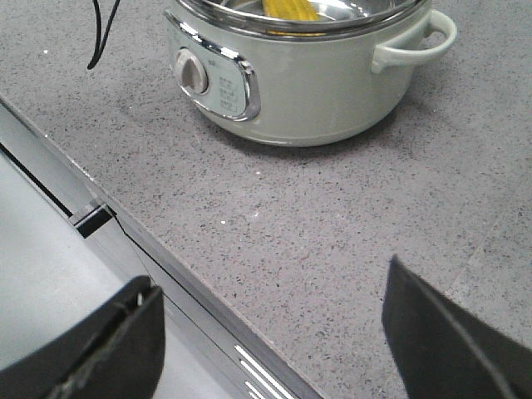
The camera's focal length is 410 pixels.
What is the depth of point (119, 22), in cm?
54.1
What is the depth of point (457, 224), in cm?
35.8
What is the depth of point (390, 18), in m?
0.303
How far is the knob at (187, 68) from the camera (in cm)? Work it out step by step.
Actual size ≈ 3.8 cm
Edges: (179, 51), (200, 93)
Apparent size = √((200 - 179)² + (93 - 51)²) = 47 px
Distance from the camera = focal length × actual size / apparent size = 410 × 3.8 / 47 = 33.1 cm
